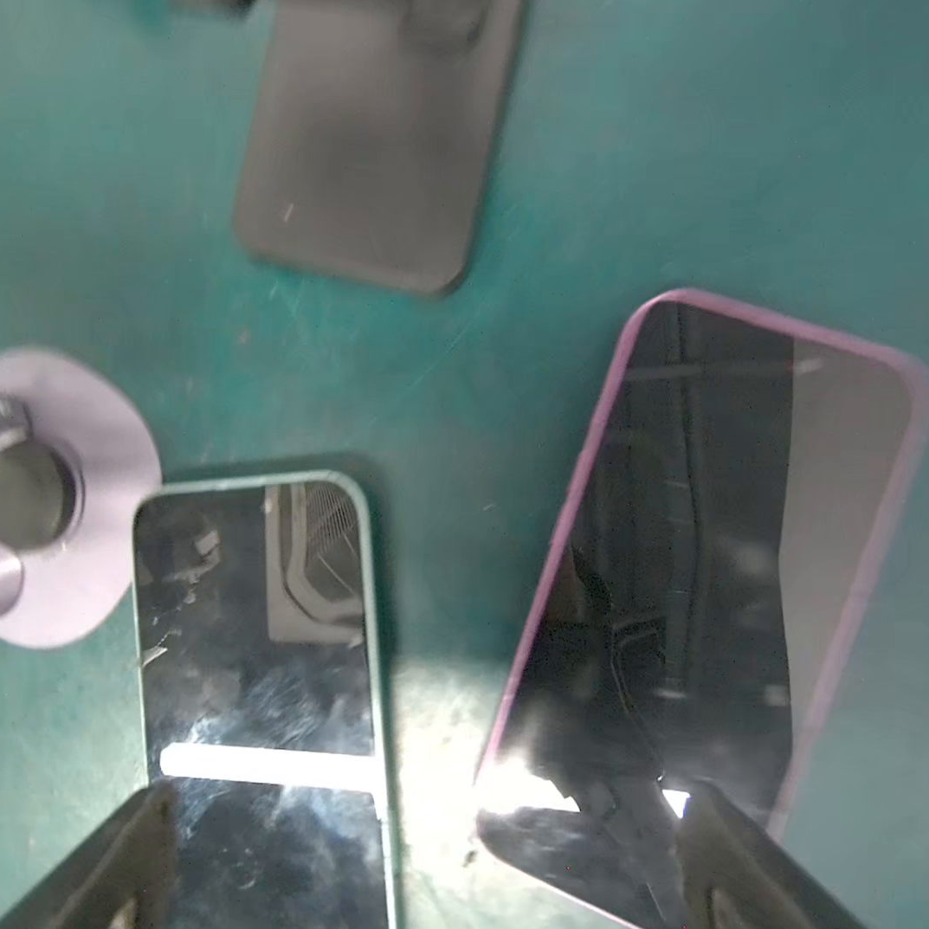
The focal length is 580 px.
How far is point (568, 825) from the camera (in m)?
0.151
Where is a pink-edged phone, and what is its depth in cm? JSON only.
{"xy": [718, 542], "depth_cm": 14.7}
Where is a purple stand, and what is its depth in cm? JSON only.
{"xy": [51, 499], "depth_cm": 17.5}
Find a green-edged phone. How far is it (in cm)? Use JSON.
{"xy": [267, 670], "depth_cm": 17.0}
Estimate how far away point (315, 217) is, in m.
0.166
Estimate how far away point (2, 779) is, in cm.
18.3
